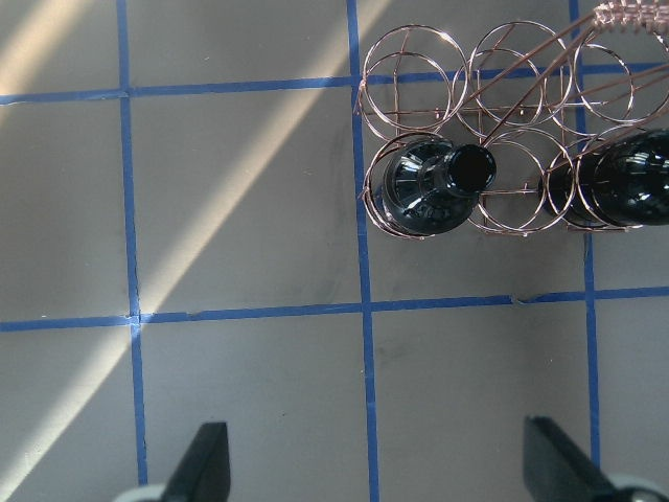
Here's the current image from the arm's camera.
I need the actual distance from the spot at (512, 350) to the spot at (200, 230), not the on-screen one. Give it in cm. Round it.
approx. 35 cm

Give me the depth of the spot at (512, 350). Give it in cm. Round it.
approx. 51 cm

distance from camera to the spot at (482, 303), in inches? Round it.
approx. 20 in

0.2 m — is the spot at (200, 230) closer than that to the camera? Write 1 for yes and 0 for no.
0

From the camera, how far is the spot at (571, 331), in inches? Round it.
approx. 20 in

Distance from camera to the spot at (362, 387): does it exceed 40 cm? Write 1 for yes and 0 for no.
1

